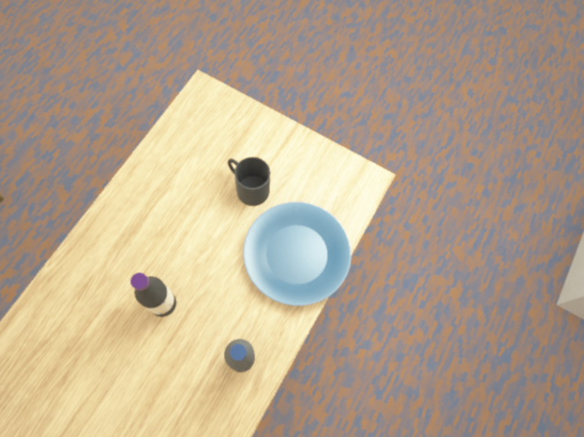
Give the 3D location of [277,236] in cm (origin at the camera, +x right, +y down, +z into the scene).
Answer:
(-3.3, 4.2, 116.0)

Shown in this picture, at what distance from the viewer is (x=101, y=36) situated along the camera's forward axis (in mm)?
2094

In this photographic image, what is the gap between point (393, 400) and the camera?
5.462 feet

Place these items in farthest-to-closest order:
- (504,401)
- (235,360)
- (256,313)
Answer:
1. (504,401)
2. (256,313)
3. (235,360)

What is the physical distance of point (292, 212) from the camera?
117.1cm

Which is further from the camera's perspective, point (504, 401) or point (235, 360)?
point (504, 401)

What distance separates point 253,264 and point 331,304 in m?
0.712

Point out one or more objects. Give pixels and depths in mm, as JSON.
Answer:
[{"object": "plate", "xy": [297, 253], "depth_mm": 1149}, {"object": "mug", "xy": [251, 178], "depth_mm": 1206}, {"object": "bottle", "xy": [239, 355], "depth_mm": 914}]

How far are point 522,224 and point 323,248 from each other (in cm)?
112.2

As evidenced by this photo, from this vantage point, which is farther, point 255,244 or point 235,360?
point 255,244

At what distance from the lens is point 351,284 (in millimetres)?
1792

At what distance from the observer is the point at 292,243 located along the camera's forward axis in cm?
115.6

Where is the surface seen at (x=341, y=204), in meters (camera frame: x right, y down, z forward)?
(0.121, -0.034, 1.202)

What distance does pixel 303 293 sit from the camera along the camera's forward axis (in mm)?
1109

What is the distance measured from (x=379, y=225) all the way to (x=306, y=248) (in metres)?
0.783

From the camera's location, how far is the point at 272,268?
1133 mm

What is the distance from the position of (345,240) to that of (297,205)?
0.140m

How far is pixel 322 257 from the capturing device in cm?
114.8
